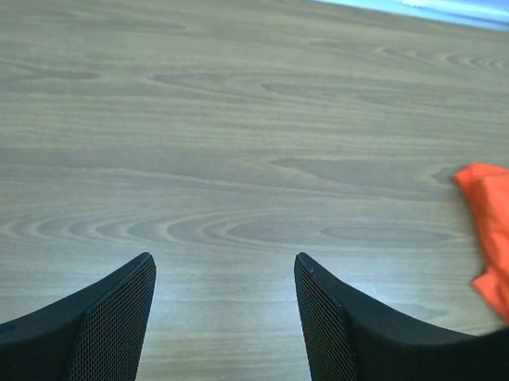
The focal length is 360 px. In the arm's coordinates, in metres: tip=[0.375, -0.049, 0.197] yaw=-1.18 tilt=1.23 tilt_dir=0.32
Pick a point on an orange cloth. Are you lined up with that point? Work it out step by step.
Orange cloth: pixel (498, 193)
Going straight down, the gripper lands at: (194, 304)
Error right in the picture ≈ 0.316 m
Error up in the picture ≈ 0.113 m
Picture right, in the arm's axes = (cos(yaw), sin(yaw)) = (cos(-1.18), sin(-1.18)) = (0.381, -0.925)
Picture up, in the arm's axes = (-sin(yaw), cos(yaw)) = (0.925, 0.381)
Move = error right * picture right + error up * picture up = 0.316 * (0.381, -0.925) + 0.113 * (0.925, 0.381) = (0.225, -0.249) m
New position = tip + move = (0.375, -0.049) + (0.225, -0.249) = (0.600, -0.298) m
Distance to move = sqrt(0.225^2 + (-0.249)^2) = 0.336 m
Lined up (within 0.02 m)? 0.336 >= 0.02, so no
